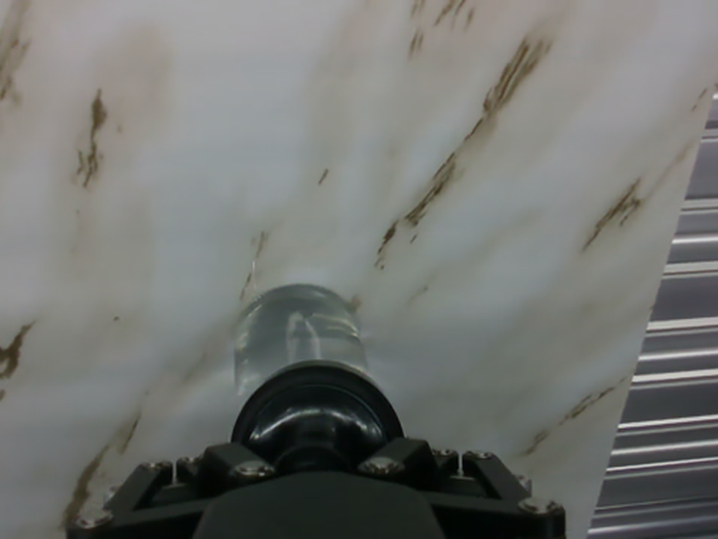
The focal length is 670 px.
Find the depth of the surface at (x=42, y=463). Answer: 0.381 metres
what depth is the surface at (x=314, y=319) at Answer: 0.296 metres
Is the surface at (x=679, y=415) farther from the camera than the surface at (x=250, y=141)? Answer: yes
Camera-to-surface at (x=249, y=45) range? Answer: 0.277 metres
